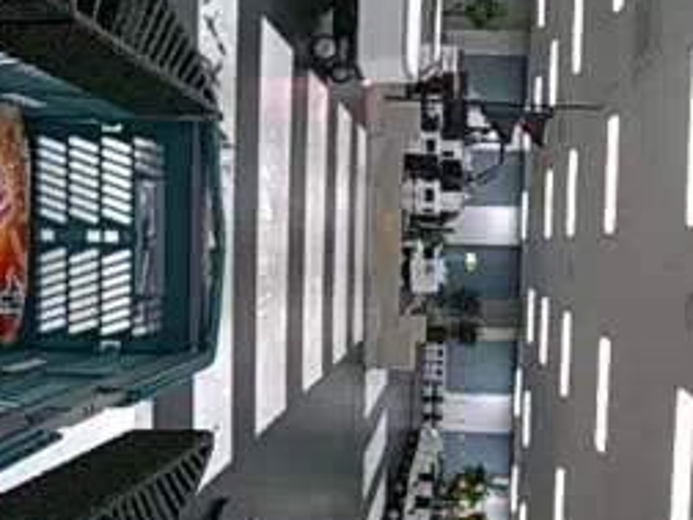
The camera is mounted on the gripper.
- the point at (x=463, y=394) distance to camera: 14.22 metres
- depth reading for the point at (x=653, y=229): 4.73 metres
- 3D dist the point at (x=438, y=240) to the point at (x=463, y=394): 5.70 metres
- the point at (x=413, y=163) depth estimate: 9.29 metres
- the point at (x=281, y=248) depth: 3.69 metres
- the point at (x=438, y=240) depth value: 9.99 metres
- depth to the point at (x=664, y=64): 4.61 metres
